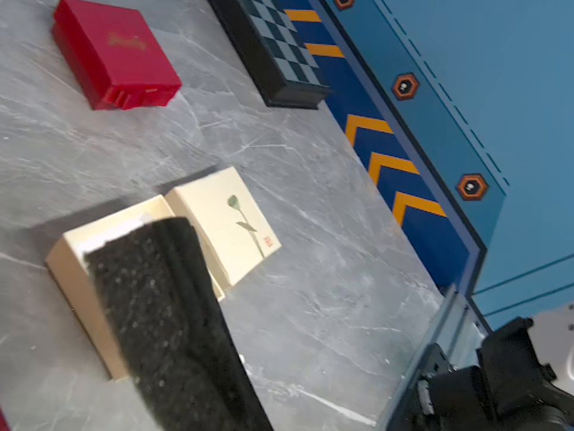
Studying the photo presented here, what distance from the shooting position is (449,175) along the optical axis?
73.3 cm

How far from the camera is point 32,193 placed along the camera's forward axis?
24.2cm

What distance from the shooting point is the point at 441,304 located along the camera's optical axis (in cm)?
67.3

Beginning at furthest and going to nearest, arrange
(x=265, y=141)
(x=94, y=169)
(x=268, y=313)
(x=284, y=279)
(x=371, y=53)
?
(x=371, y=53), (x=265, y=141), (x=284, y=279), (x=268, y=313), (x=94, y=169)

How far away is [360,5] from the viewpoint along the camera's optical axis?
75.7cm

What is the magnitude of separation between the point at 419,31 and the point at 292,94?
288mm

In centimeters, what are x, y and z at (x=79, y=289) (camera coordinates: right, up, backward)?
(-12.3, -4.1, -22.0)

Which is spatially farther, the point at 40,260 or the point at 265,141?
the point at 265,141

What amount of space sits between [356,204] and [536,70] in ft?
1.084

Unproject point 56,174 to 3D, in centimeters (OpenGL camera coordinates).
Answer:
(-16.5, 2.7, -26.1)

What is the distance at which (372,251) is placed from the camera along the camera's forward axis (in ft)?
1.914

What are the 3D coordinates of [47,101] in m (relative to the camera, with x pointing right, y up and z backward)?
(-0.186, 0.082, -0.282)

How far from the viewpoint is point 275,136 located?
529mm

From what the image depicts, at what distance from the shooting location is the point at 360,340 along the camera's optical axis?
457 millimetres

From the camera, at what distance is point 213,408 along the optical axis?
0.231 ft

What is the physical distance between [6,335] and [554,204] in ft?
2.391

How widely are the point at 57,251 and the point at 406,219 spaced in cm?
65.7

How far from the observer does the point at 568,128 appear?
0.653 metres

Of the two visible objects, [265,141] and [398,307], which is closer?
[265,141]

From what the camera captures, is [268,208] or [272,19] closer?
[268,208]

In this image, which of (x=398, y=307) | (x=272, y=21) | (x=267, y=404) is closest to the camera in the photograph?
(x=267, y=404)

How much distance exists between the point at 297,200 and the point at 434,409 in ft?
0.850

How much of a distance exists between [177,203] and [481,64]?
58.4 centimetres
